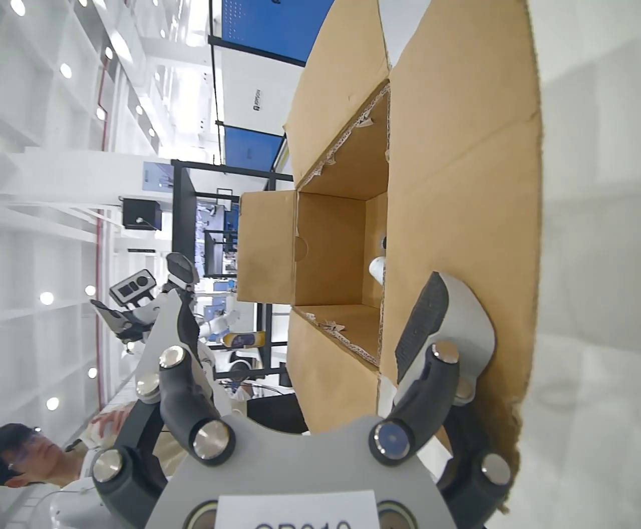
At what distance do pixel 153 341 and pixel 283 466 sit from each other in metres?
0.07

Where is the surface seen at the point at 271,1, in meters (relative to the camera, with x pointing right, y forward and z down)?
(-0.322, 1.763, -2.094)

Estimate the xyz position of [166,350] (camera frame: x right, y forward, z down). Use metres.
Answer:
(-0.049, 0.081, 0.029)

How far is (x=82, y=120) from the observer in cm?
351.3

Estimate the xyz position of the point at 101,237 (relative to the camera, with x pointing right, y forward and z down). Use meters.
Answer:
(-3.777, 4.244, -0.480)

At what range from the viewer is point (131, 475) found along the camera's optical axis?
59 mm

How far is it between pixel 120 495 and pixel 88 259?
578.6 cm

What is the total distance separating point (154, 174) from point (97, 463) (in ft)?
14.41

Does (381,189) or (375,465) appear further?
(381,189)

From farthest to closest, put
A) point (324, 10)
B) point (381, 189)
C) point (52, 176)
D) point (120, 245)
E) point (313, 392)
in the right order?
point (120, 245) > point (52, 176) > point (324, 10) > point (381, 189) > point (313, 392)

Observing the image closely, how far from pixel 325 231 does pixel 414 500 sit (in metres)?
0.46

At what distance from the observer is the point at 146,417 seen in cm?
7.3

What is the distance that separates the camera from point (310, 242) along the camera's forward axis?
1.590 ft

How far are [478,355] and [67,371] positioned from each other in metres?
5.73

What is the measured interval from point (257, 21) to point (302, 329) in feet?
8.89

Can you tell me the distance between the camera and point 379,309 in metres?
0.45

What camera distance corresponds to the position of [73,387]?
382.2 cm

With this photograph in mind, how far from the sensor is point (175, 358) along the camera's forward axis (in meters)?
0.08

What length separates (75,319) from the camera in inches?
155.61

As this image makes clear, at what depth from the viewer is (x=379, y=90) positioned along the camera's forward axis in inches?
7.50

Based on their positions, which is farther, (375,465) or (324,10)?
(324,10)

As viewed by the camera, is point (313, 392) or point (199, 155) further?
point (199, 155)

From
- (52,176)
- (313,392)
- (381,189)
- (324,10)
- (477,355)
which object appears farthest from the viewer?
(52,176)
